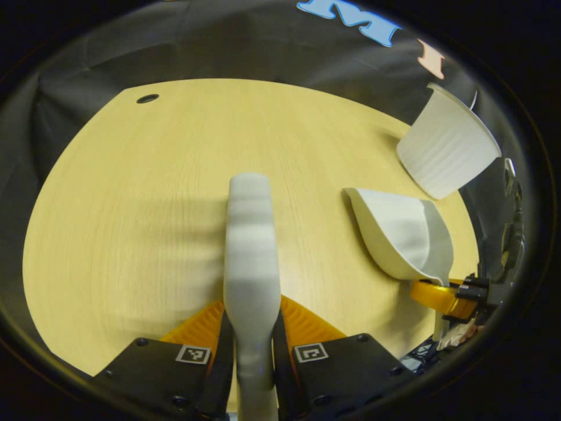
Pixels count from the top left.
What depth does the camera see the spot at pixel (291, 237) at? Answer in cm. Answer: About 20.2 centimeters from the camera.
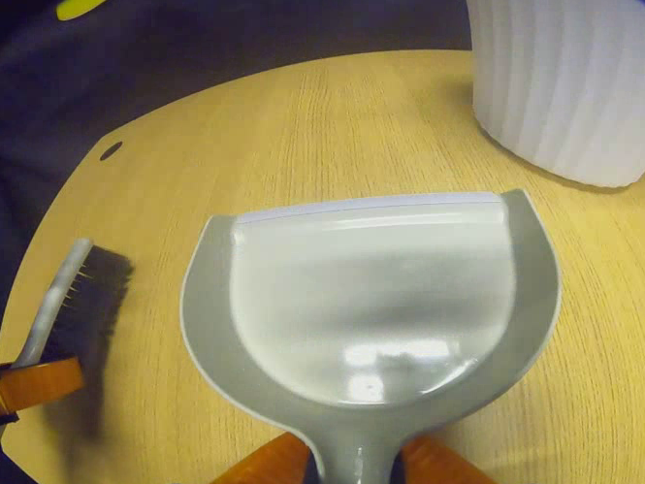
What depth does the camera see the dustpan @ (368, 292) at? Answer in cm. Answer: About 16.9 centimeters from the camera.
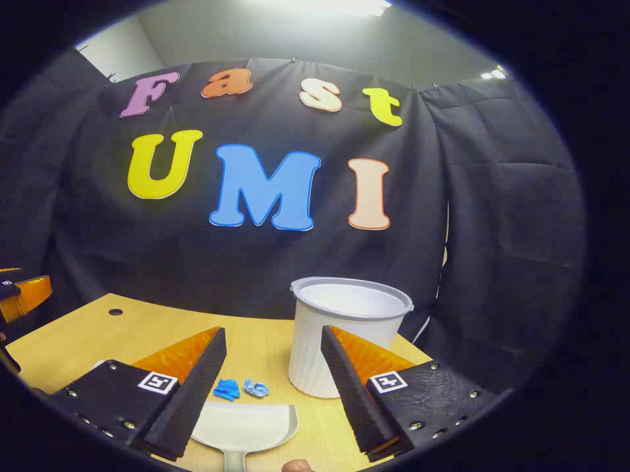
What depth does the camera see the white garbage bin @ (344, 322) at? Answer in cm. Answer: About 27.3 centimeters from the camera.
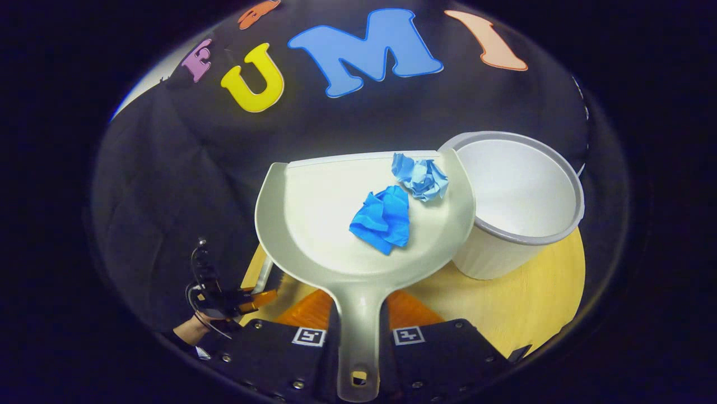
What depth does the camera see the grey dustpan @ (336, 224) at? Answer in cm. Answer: About 17.1 centimeters from the camera.
